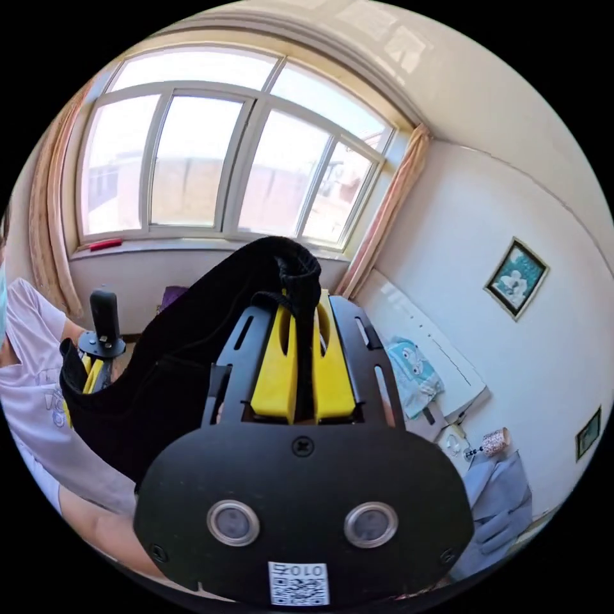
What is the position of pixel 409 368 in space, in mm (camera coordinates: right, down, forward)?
(984, 541, 1541)

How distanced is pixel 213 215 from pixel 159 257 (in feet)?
1.850

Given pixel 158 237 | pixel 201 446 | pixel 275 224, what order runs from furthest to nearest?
pixel 275 224, pixel 158 237, pixel 201 446

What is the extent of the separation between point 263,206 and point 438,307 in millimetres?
1962

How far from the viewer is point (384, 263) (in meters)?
2.013

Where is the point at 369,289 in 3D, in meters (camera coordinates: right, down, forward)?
(0.790, -0.298, 2.194)

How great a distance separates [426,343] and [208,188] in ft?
8.169

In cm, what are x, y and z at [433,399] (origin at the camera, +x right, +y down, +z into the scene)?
(131.9, 90.7, 149.2)

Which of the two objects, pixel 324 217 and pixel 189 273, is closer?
pixel 189 273

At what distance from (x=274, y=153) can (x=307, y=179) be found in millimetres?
414

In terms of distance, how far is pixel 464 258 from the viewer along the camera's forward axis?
1.291 metres

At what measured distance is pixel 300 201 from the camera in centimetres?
154.5

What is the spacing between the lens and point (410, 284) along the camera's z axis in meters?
1.787

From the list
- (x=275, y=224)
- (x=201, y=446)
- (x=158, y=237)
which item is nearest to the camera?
(x=201, y=446)

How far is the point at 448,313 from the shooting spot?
4.852 feet

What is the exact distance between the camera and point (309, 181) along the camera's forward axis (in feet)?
4.727

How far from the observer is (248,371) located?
0.070 meters

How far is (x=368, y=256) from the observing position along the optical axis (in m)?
1.877

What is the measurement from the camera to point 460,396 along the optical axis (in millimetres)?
1284

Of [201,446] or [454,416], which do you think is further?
[454,416]

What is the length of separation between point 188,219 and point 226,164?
54.3cm

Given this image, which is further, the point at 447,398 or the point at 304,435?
the point at 447,398

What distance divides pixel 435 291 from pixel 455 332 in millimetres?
467
